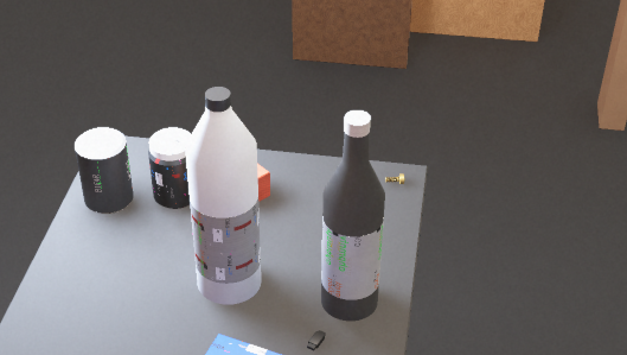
Prompt: Estimate how far from the lens the bottle located at [224, 202] is. Answer in cm.
Response: 128 centimeters.

Prompt: In three-dimensional space, how far apart are the can located at [104, 170] and the bottle located at [224, 202] in cm?
Response: 28 centimeters.

Prompt: Say which is more distant from the camera: the surface at [272, 295] or the surface at [55, 204].
Response: The surface at [55, 204].

Prompt: The can located at [104, 170] is how far from the camera in cm?
Response: 148 centimeters.

Prompt: In this picture, how far from the camera is the jar located at [170, 168] in cm?
Response: 149 centimeters.

Prompt: Is the surface at [588, 211] farther from the camera than the surface at [121, 143], or is it the other way around?
Response: The surface at [588, 211].

Prompt: Give me the range from the camera to the surface at [328, 299]. Answer in cm.
Response: 136 centimeters.

Prompt: Length of the straight line joining the jar located at [170, 168] and the surface at [85, 321] in cm?
Response: 26 centimeters.

